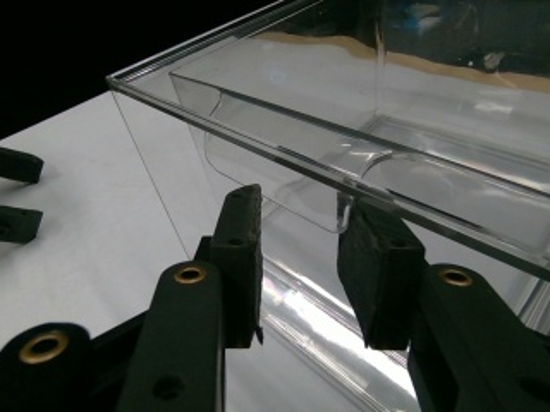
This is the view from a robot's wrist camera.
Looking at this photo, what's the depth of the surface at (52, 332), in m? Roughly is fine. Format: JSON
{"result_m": 0.06}
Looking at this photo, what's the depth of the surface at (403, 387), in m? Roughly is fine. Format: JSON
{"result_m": 0.15}
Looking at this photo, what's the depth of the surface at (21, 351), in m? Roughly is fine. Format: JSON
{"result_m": 0.06}
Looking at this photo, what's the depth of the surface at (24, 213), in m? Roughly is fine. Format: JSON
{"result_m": 0.24}
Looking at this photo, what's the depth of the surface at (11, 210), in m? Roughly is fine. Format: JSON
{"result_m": 0.24}
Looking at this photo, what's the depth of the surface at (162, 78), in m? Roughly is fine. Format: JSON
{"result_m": 0.15}
